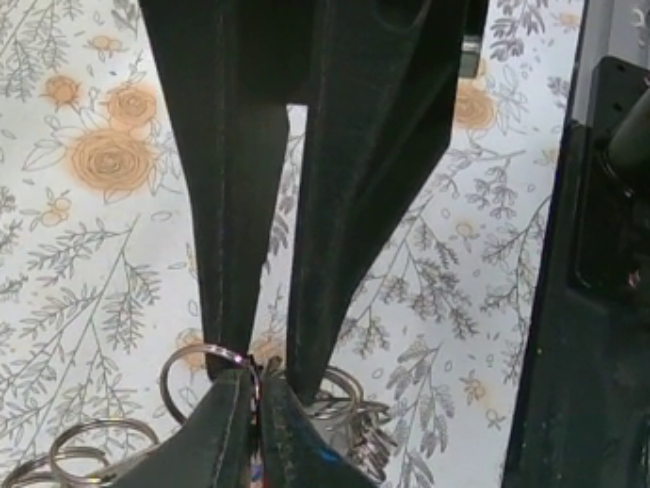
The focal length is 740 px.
depth reading for the surface at (146, 341) (meters):
0.332
depth reading for the surface at (341, 142) (meters):
0.134
depth reading for the surface at (98, 285) (meters):
0.342
depth reading for the surface at (187, 170) (meters):
0.140
